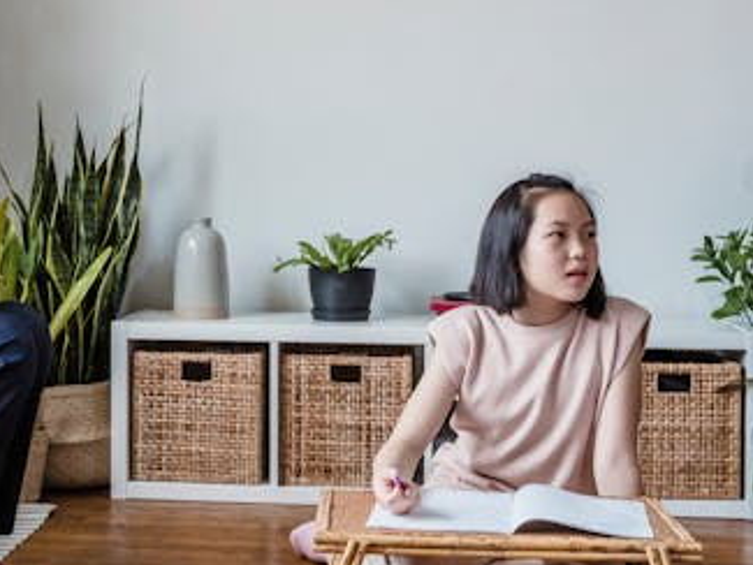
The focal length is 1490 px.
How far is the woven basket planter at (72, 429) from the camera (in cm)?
377.1
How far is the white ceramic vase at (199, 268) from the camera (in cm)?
383.4
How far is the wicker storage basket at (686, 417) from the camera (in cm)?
356.1
